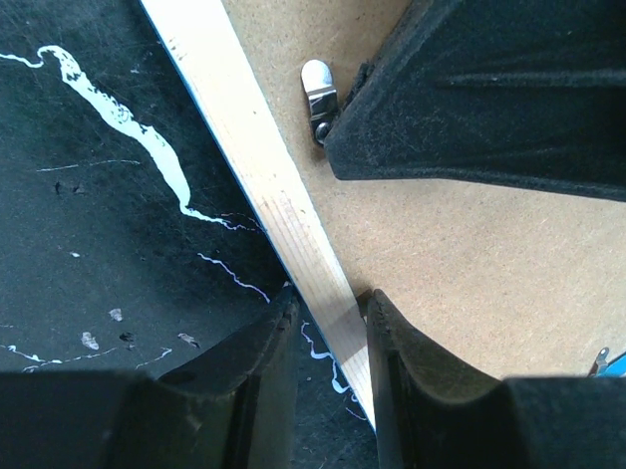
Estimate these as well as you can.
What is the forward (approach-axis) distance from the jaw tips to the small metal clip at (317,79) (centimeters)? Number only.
2.1
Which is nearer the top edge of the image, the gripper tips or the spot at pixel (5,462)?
The gripper tips
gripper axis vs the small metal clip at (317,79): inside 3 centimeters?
No
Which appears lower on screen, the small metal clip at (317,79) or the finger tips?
The finger tips
